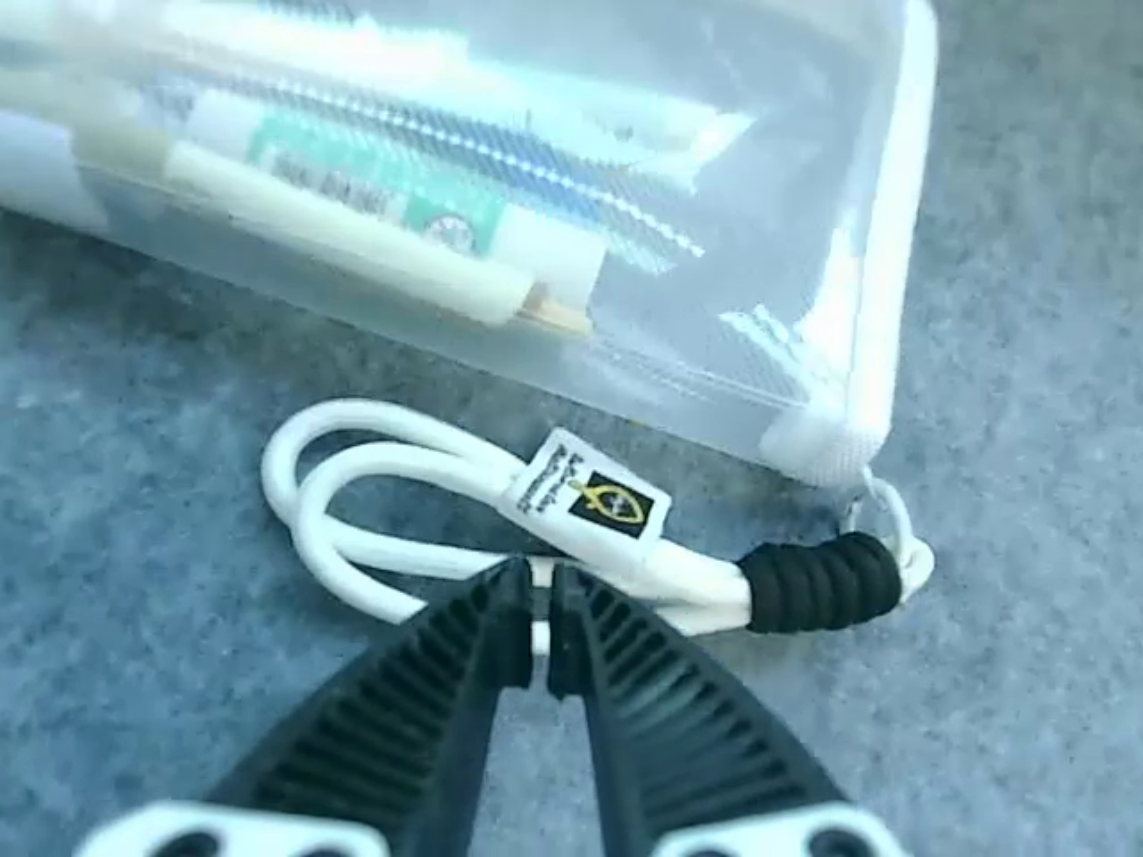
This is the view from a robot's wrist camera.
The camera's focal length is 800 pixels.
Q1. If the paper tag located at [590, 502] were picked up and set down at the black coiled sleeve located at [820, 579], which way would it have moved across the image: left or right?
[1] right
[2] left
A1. 1

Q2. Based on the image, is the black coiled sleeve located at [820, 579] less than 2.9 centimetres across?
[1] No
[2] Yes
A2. 2

